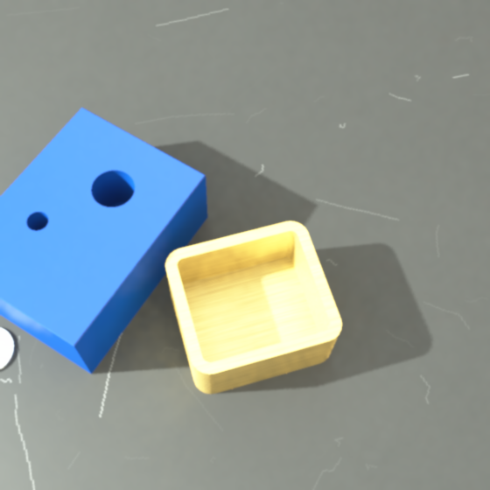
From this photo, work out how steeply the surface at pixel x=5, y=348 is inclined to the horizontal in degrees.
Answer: 0°
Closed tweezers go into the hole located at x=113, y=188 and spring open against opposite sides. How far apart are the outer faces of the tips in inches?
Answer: 0.9 in
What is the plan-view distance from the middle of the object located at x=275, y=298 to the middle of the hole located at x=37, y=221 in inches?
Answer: 4.5 in
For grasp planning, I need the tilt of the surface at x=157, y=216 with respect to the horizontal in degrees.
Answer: 0°
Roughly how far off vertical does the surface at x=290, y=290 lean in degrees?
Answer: 90°
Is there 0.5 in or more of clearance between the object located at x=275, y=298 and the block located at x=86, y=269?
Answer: No
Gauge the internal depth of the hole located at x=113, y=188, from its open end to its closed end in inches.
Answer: 1.3 in
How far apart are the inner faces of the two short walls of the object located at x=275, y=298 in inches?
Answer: 2.5 in
